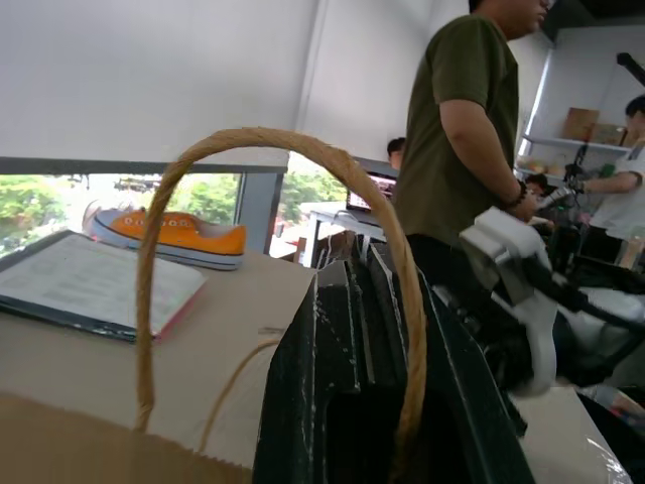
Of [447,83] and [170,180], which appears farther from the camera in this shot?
[447,83]

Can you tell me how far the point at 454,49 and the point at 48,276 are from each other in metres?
0.904

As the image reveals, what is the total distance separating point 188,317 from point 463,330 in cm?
47.7

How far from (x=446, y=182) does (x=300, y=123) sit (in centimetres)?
49.0

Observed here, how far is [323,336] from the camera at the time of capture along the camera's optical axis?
0.207 ft

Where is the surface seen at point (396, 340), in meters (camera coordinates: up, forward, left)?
(-0.015, 0.063, -0.012)

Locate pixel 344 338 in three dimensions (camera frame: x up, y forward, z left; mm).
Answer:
(-15, 63, -3)

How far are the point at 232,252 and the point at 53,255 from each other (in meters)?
0.254

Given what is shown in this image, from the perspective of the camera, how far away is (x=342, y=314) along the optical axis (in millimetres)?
67

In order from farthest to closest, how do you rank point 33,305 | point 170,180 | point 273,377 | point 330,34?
point 330,34 > point 33,305 > point 170,180 > point 273,377

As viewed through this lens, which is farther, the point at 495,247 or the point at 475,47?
the point at 475,47

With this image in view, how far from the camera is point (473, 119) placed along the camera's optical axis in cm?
88.0

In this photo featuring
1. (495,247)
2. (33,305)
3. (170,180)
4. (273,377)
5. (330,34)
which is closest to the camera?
(273,377)

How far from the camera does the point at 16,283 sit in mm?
434

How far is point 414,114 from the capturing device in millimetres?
1058

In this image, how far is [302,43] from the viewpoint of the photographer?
1.124m

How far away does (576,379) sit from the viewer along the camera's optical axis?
0.257 meters

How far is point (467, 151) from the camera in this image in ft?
2.977

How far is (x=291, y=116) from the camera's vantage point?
3.857 feet

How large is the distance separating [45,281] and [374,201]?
50.7 cm

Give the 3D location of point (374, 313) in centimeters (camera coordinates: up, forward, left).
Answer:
(-1.2, 6.8, -0.9)

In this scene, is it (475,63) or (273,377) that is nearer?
(273,377)

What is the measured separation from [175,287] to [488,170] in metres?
0.737
